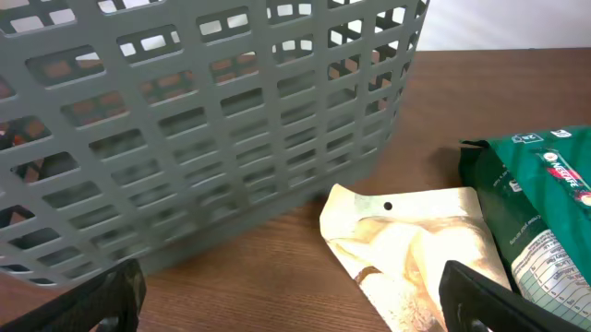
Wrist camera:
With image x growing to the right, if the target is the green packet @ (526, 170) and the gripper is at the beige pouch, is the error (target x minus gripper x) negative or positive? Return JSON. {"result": "positive"}
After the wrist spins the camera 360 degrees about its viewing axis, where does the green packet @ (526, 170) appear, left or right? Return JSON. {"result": "right"}
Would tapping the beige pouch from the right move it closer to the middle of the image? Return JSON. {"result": "yes"}
